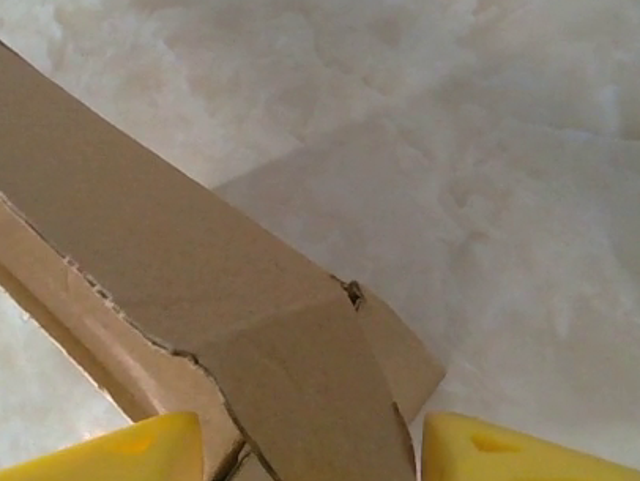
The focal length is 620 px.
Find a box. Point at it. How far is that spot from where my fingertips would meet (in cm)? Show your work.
Where the fingertips would meet: pixel (313, 444), depth ≈ 9.3 cm
Box: pixel (171, 297), depth ≈ 9.6 cm
Ahead = object depth - fingertip depth = 9.6 - 9.3 = 0.3 cm
Right of the fingertips ≈ -2.2 cm
Down from the fingertips ≈ -2.2 cm
Total distance = sqrt(ahead^2 + right^2 + down^2) = sqrt(0.3^2 + (-2.2)^2 + (-2.2)^2) = 3.1 cm
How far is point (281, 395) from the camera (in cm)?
9.3
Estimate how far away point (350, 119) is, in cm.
31.3
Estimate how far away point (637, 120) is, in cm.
26.9
